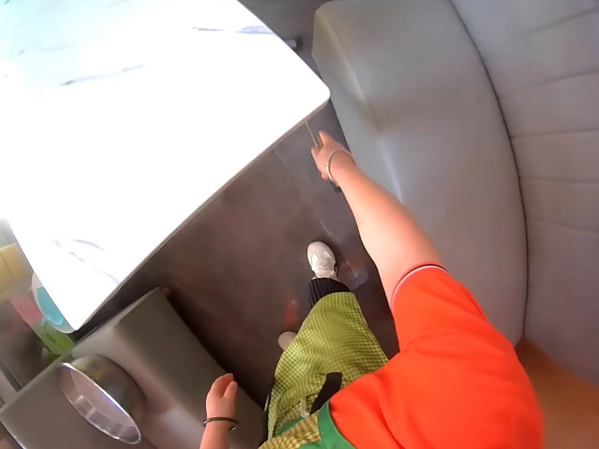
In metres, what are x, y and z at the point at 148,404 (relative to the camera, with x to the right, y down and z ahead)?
(-0.502, 0.621, 0.725)

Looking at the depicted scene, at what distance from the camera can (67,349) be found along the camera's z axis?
2.714 ft

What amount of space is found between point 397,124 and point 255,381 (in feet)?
4.59

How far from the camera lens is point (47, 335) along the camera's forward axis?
0.79 m

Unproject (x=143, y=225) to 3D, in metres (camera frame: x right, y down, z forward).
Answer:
(-0.217, 0.001, 0.355)

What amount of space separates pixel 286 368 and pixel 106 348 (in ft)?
1.92

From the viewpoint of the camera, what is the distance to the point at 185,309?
3.722ft

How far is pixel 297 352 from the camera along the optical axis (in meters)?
0.64

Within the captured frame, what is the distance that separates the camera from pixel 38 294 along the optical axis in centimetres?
73.2

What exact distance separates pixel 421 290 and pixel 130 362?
2.869ft

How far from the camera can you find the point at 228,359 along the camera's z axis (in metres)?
1.27

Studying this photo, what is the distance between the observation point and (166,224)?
1.162 feet

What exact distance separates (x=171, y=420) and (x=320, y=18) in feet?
4.27

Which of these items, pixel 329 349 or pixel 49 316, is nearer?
pixel 329 349

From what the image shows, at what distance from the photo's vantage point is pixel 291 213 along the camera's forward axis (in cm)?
106.6

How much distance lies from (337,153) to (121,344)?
82.9 centimetres

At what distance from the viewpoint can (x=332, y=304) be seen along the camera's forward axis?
0.70m

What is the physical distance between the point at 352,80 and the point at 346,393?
0.62m

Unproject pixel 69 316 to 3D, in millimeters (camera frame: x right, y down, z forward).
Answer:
(-420, 171, 374)
